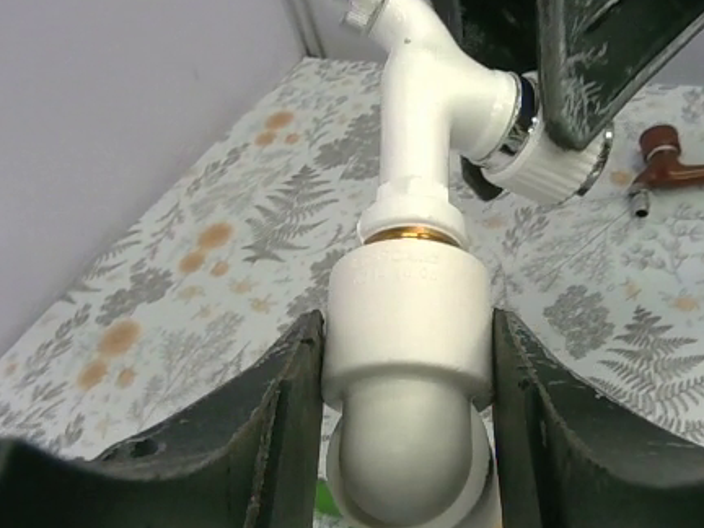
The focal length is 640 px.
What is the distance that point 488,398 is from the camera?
0.423 ft

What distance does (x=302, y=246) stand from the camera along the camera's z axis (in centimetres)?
66.7

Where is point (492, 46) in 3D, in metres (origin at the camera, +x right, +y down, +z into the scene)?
(0.050, -0.078, 0.222)

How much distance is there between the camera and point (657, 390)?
0.451 metres

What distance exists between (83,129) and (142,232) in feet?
0.417

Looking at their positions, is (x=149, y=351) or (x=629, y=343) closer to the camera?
(x=629, y=343)

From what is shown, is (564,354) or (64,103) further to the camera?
(64,103)

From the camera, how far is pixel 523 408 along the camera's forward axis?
0.322ft

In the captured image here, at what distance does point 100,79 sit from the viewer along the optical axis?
2.347 feet

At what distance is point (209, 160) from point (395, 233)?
716 mm

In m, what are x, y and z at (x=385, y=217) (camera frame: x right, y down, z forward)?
(0.008, -0.011, 0.150)

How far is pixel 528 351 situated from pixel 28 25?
0.674m

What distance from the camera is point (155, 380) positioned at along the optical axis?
0.596 m

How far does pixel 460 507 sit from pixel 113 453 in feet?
0.212

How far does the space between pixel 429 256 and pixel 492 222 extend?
1.630ft

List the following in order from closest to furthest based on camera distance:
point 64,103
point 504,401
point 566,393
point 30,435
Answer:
point 566,393 < point 504,401 < point 30,435 < point 64,103

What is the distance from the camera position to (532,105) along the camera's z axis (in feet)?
0.587

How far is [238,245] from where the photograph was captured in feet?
2.286

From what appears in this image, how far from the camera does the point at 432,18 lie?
173mm

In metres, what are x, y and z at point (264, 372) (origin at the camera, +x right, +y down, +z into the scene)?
(-0.014, 0.018, 0.110)

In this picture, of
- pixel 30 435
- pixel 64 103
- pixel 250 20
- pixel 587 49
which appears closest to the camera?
pixel 587 49

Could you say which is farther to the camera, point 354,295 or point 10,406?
point 10,406

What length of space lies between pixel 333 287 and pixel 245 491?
0.072 meters
